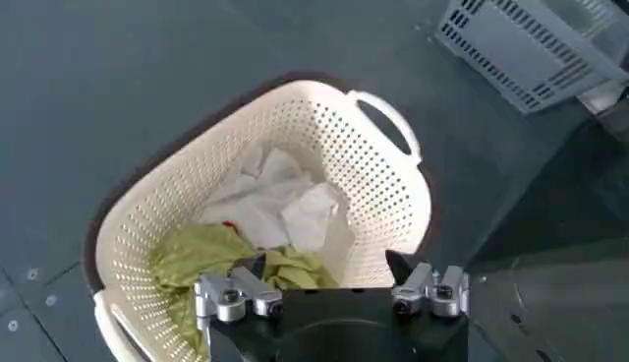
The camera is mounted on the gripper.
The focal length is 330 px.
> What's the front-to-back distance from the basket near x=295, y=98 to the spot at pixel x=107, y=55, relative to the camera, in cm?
Looks like 14.7 cm.
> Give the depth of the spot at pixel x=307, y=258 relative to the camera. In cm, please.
Approximately 49.6 cm.
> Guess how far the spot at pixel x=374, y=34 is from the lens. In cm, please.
Roughly 87.0 cm.
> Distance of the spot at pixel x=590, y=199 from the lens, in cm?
The depth is 83.6 cm.
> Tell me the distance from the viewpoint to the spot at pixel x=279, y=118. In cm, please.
Approximately 52.1 cm.
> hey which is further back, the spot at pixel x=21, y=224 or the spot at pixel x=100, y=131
The spot at pixel x=100, y=131, it's more distant.
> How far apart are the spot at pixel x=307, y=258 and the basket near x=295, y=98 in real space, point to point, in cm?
I get 24.3 cm.
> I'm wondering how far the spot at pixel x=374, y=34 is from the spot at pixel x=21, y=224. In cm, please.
Roughly 85.4 cm in a straight line.
